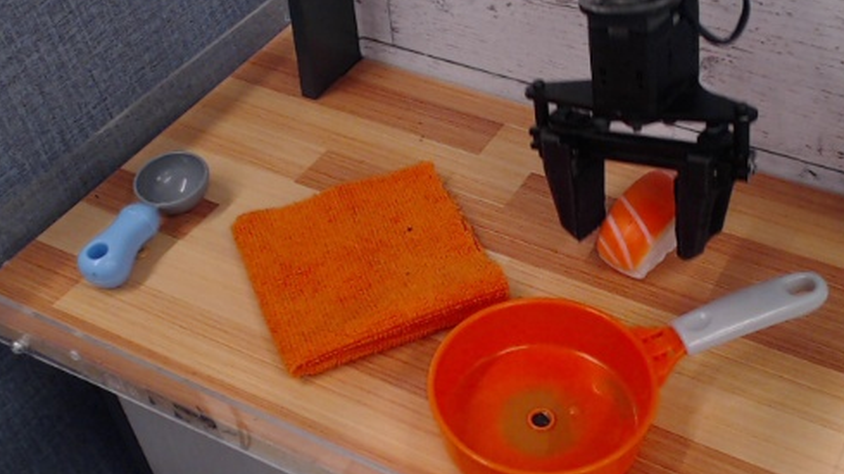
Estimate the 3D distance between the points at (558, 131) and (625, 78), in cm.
4.3
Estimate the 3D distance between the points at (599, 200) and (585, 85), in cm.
5.9
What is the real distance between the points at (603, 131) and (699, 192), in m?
0.054
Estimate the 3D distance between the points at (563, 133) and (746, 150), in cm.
7.8
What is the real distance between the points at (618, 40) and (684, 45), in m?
0.035
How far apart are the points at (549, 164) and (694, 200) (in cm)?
6.7
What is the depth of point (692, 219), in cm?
42.9
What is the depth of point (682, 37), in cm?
42.4
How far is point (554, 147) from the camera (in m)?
0.447
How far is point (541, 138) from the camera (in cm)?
45.1
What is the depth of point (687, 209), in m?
0.428
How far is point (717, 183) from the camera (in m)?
0.421
